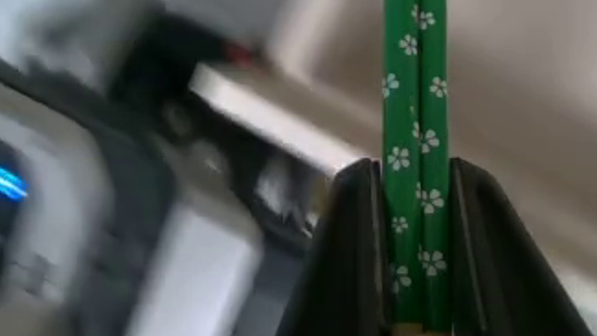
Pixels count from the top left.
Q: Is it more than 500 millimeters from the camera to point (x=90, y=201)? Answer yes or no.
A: no
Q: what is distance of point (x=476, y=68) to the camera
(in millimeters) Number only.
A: 470
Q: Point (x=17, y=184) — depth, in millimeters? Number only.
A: 399
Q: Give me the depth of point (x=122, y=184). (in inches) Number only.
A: 14.8
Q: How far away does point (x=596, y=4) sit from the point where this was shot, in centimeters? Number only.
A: 43.4
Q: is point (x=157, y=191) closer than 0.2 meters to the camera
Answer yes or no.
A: no
